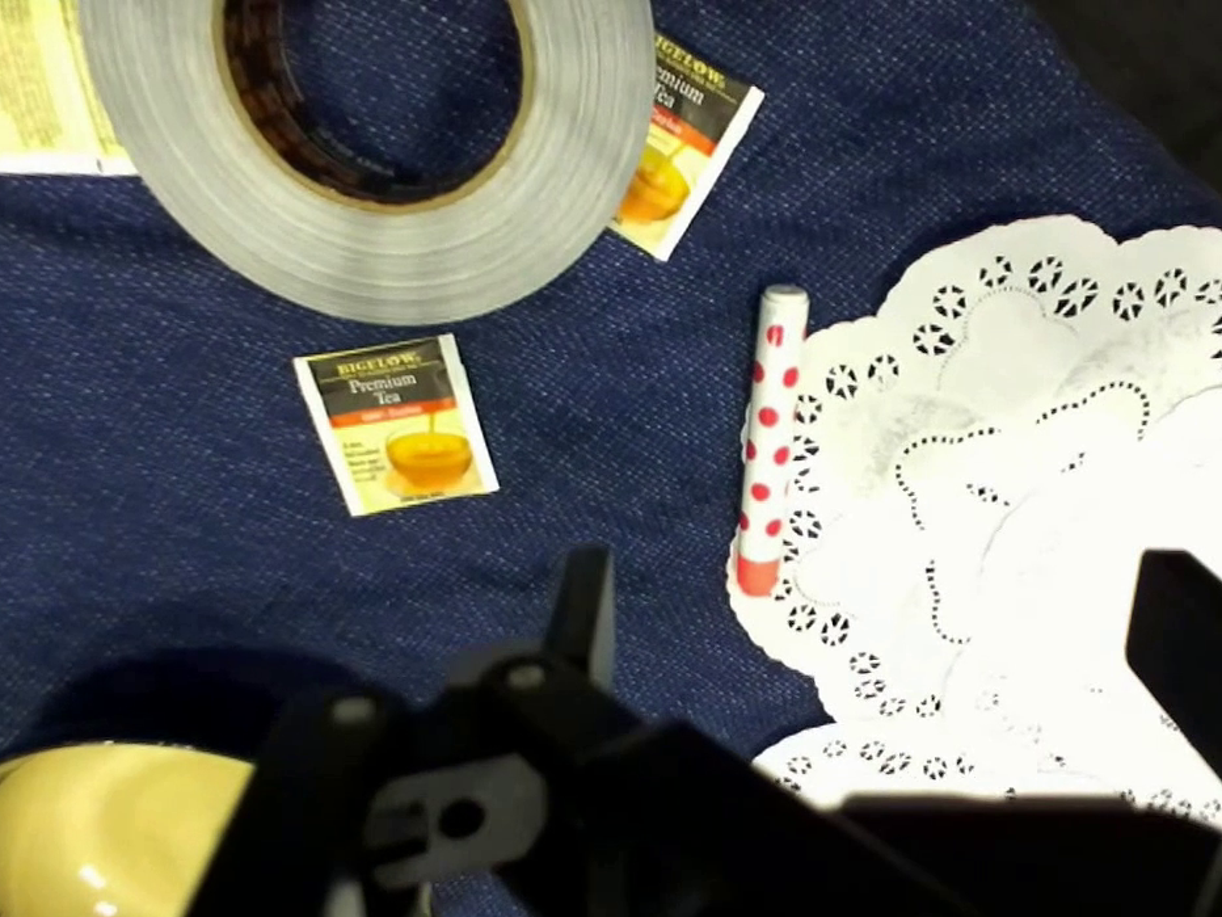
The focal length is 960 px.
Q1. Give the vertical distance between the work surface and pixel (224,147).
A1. 5.1 centimetres.

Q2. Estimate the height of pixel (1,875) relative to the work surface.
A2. 3.0 centimetres.

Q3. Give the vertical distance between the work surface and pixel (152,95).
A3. 5.0 centimetres.

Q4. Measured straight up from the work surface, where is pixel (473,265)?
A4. 5.1 centimetres.

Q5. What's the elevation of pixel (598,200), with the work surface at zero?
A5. 5.3 centimetres.

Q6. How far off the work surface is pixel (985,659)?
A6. 0.0 centimetres.

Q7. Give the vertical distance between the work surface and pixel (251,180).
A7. 5.1 centimetres.

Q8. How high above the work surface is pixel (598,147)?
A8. 5.4 centimetres.

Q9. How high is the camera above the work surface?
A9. 32.1 centimetres.

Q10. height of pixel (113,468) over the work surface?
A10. 0.0 centimetres.

